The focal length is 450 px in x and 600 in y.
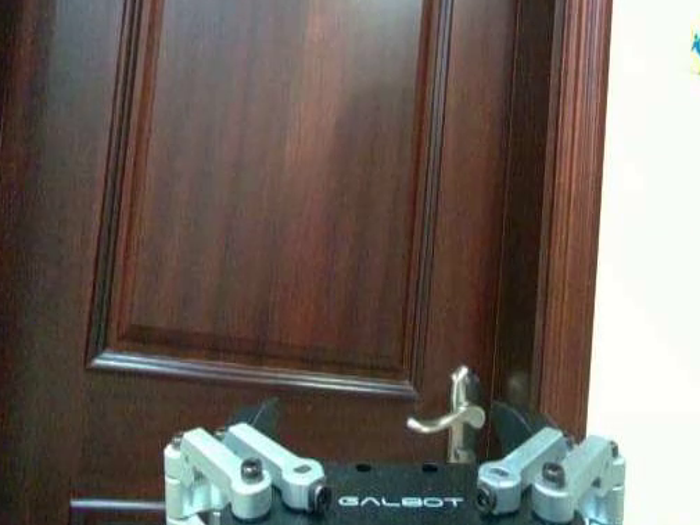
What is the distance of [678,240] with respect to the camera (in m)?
0.649

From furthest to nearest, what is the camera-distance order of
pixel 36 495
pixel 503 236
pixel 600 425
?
pixel 503 236 → pixel 600 425 → pixel 36 495

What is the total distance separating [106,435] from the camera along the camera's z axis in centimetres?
57.0

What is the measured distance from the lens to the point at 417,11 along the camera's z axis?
679mm

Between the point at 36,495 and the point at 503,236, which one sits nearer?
the point at 36,495

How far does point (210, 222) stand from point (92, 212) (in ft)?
0.468

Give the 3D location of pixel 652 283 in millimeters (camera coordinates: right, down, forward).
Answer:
(440, 23, 636)

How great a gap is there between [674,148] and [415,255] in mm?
406

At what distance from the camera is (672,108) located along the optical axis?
654 millimetres

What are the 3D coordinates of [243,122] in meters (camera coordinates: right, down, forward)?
(-0.146, -0.144, 0.621)

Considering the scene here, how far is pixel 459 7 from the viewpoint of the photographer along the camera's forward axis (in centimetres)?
69.2

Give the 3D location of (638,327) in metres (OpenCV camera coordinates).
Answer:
(0.414, 0.070, 0.629)

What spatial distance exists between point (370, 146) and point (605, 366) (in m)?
0.406

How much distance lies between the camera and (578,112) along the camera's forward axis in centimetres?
59.9

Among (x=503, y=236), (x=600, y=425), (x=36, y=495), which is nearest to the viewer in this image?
(x=36, y=495)

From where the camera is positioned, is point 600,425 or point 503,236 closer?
point 600,425

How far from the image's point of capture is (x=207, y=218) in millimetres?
606

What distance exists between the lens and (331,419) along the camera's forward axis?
630mm

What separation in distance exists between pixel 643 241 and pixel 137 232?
0.703m

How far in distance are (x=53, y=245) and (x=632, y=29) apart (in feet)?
2.703

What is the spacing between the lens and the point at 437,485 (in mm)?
127

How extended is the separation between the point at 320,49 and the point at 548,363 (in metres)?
0.453
